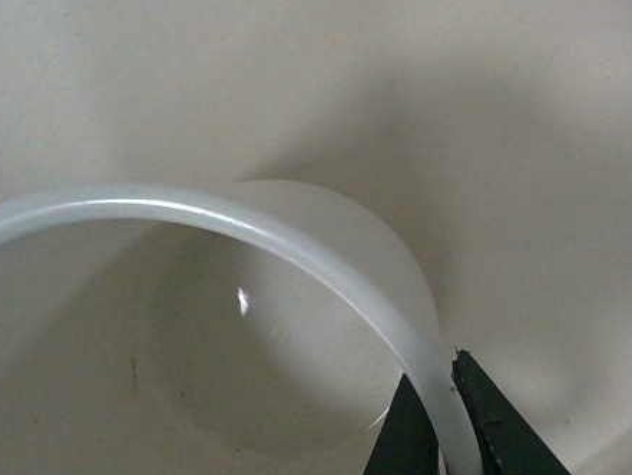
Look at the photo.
Operator: Distance of pixel (589, 441) from camera < 10 centimetres? Answer yes or no.
Robot: no
Operator: What's the depth of pixel (389, 79) in this frame? Reply in plain English.
Robot: 16.6 centimetres from the camera.
Operator: Pixel (161, 164) — depth? Reply in plain English.
Robot: Looks like 17.6 centimetres.
